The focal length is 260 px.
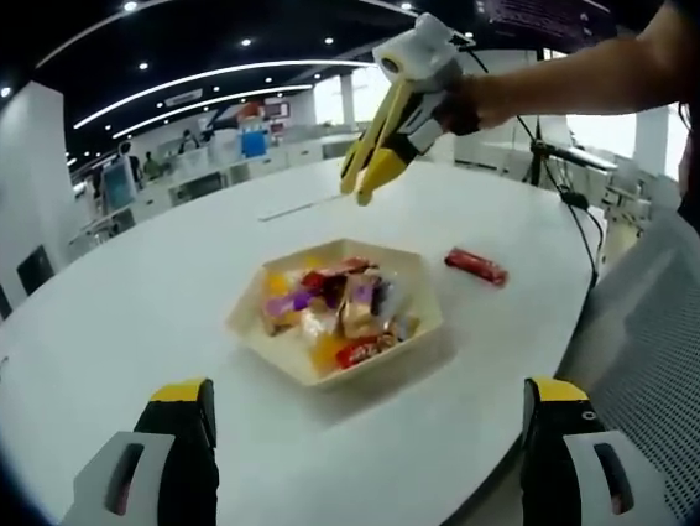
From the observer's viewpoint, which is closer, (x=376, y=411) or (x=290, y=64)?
(x=376, y=411)

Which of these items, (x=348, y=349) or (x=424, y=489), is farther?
(x=348, y=349)

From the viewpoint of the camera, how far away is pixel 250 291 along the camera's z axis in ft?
0.89

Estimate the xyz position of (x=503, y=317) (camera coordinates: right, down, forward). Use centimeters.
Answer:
(16.1, 5.7, 23.6)

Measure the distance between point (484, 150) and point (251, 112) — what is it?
5.12 metres

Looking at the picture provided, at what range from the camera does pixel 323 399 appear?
7.36 inches

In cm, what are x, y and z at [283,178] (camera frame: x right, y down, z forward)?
(-26.3, -33.1, 97.2)

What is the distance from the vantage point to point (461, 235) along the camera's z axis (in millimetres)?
407

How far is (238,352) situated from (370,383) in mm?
137

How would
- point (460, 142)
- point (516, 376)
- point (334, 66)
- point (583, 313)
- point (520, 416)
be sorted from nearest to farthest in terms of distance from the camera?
1. point (520, 416)
2. point (516, 376)
3. point (583, 313)
4. point (460, 142)
5. point (334, 66)

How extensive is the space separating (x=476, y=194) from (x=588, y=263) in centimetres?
35.4

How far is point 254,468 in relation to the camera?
134 mm

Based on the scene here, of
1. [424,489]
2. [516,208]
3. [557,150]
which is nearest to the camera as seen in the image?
[424,489]

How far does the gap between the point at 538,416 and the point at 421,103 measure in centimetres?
27.2

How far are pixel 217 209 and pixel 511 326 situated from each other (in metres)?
0.81

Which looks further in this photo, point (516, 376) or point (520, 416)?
point (516, 376)

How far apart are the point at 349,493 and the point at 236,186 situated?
112.3cm

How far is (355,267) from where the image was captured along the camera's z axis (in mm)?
303

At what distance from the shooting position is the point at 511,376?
0.573ft

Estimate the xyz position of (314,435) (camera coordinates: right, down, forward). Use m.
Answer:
(-0.028, 0.124, 0.160)

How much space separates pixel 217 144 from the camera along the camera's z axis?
2.11 metres

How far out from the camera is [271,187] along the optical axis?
86.7cm

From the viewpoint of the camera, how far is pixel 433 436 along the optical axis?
0.483ft
